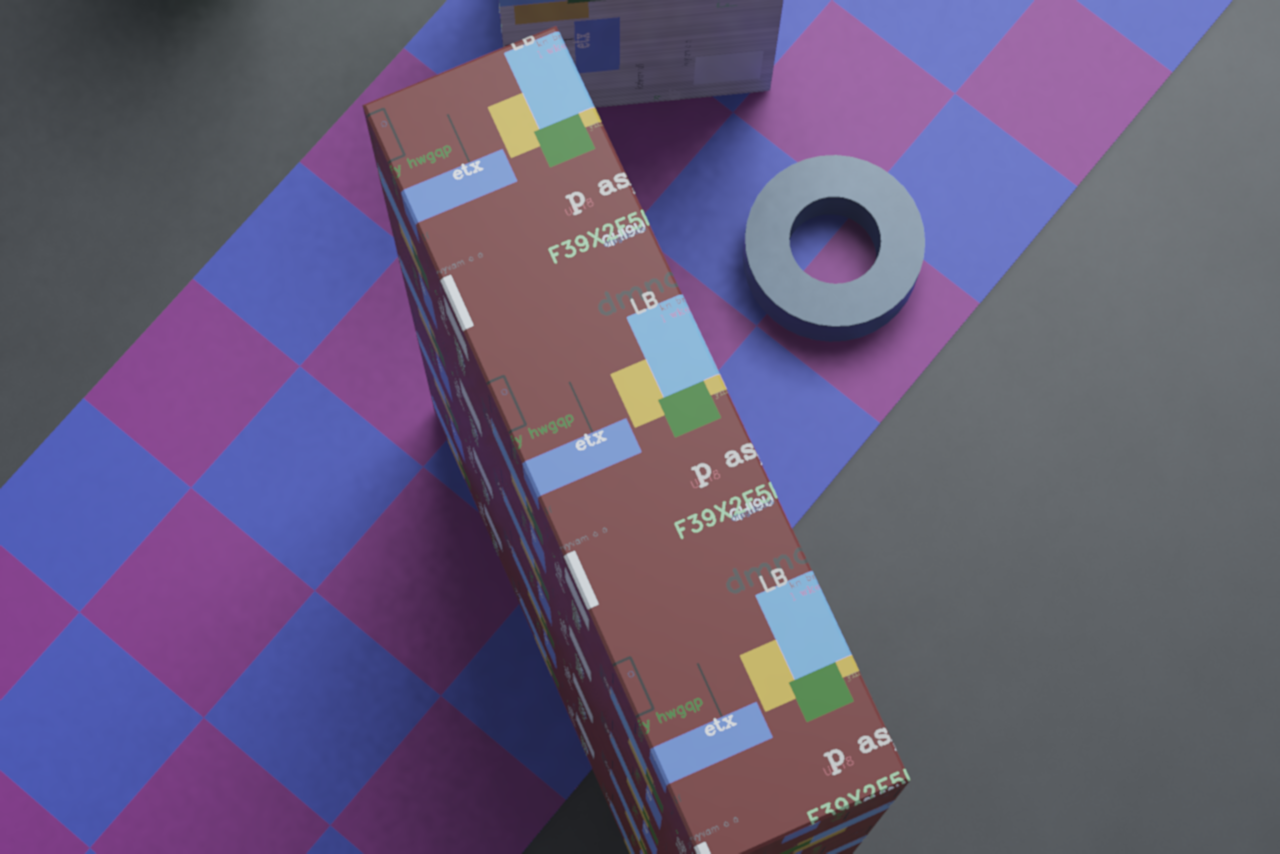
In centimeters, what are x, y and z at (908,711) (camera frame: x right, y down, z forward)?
(9.1, 9.6, 93.9)

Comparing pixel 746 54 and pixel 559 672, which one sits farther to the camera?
pixel 746 54

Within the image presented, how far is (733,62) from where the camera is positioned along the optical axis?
3.163 ft

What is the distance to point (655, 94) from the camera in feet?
3.23

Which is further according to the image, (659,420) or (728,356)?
(728,356)

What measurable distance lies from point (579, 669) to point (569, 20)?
0.24 meters

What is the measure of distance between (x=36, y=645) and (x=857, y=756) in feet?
1.28

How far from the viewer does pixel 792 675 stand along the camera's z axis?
2.126 feet

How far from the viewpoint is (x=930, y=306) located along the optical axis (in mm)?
974

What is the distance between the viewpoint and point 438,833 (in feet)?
3.04

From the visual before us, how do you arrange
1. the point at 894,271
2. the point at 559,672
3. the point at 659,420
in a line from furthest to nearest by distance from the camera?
the point at 894,271 > the point at 559,672 > the point at 659,420

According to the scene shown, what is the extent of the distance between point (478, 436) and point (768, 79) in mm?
254

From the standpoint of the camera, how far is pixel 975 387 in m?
0.97

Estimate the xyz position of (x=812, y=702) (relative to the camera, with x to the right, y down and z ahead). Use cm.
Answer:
(4.0, 6.4, 64.6)

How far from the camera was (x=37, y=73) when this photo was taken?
0.99 meters

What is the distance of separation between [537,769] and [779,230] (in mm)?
203

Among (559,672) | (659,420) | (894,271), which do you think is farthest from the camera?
(894,271)

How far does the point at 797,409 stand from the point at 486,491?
150mm

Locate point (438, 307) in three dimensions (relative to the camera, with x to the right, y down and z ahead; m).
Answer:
(-0.052, -0.031, 0.721)

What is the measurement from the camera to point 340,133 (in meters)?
0.99

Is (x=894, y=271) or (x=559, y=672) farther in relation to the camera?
(x=894, y=271)

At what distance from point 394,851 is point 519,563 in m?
0.13

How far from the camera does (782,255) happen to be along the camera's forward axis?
3.145 ft
